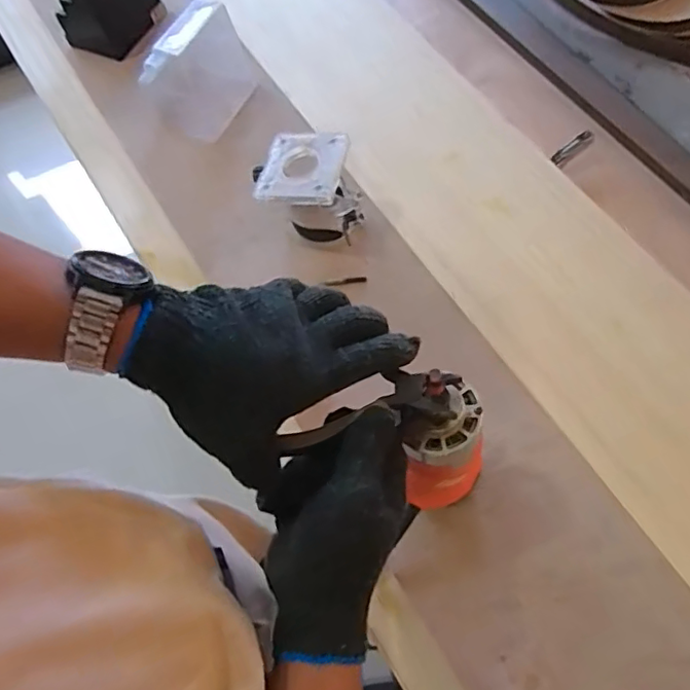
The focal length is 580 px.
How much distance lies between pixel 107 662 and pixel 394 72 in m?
0.78

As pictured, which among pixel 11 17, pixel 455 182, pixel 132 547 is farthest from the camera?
pixel 11 17

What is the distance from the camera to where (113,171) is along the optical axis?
31.09 inches

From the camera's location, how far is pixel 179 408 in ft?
1.15

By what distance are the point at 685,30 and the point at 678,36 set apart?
0.74 inches

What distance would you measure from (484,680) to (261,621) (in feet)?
0.70

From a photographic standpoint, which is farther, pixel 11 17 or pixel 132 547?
pixel 11 17

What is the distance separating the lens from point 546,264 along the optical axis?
636mm

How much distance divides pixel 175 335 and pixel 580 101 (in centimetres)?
72.0

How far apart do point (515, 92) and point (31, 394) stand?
0.93 meters

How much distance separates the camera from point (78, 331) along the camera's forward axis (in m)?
0.32

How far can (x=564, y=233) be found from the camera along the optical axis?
2.118ft

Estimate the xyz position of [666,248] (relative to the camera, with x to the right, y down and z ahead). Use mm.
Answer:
(420, -125, 706)

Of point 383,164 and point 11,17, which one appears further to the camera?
point 11,17

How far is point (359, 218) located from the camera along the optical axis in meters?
0.68

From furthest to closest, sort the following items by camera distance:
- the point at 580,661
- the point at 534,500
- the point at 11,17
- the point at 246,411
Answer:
the point at 11,17 → the point at 534,500 → the point at 580,661 → the point at 246,411

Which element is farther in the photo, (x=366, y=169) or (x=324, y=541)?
(x=366, y=169)

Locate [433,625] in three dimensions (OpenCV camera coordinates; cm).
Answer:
(8.0, 25.3, 49.4)

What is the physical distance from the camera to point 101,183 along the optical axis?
0.79 m

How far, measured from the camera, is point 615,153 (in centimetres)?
71.5

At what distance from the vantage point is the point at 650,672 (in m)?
0.44

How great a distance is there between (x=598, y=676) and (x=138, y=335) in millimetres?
447

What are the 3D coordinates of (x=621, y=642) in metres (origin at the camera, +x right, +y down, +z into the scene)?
(0.239, 0.258, 0.452)
